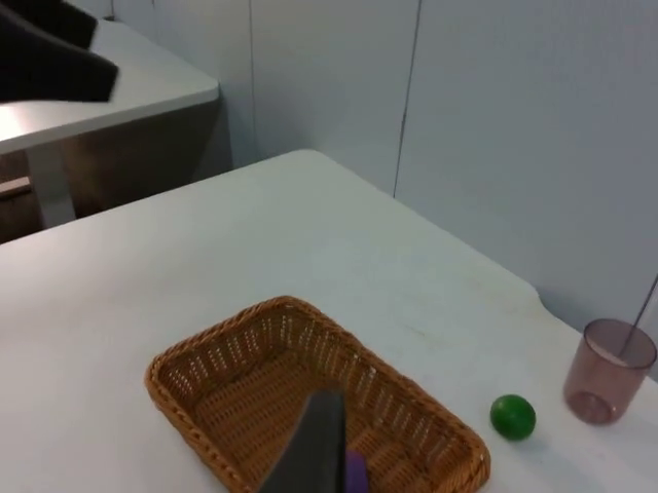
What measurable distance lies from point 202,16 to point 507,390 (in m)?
0.981

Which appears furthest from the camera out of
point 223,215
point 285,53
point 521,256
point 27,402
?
point 285,53

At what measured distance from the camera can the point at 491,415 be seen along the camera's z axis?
2.116 feet

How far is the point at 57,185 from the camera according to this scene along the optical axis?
1.225 meters

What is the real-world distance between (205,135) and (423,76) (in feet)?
2.364

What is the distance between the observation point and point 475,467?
1.738 feet

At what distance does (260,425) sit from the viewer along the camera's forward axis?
24.60 inches

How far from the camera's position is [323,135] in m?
1.107

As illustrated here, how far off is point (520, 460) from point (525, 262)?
1.012 feet

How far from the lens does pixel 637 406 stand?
69.3 cm

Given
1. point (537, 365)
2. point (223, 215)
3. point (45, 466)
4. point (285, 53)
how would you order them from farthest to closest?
1. point (285, 53)
2. point (223, 215)
3. point (537, 365)
4. point (45, 466)

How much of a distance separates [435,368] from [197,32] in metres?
0.940

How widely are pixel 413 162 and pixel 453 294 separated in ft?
0.765

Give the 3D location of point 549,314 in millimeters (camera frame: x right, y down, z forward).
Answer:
(283, 65, 806)

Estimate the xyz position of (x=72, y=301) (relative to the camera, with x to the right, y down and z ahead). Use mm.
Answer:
(-309, 45, 763)

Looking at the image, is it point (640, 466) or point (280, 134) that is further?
point (280, 134)

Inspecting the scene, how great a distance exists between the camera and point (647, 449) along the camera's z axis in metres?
0.645

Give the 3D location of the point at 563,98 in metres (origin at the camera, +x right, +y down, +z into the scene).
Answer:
(0.268, -0.189, 0.717)

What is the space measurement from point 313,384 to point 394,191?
436mm

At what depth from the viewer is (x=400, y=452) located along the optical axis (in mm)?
606

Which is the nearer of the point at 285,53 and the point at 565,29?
the point at 565,29

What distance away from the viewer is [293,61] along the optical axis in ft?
3.593

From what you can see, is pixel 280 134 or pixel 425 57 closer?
pixel 425 57
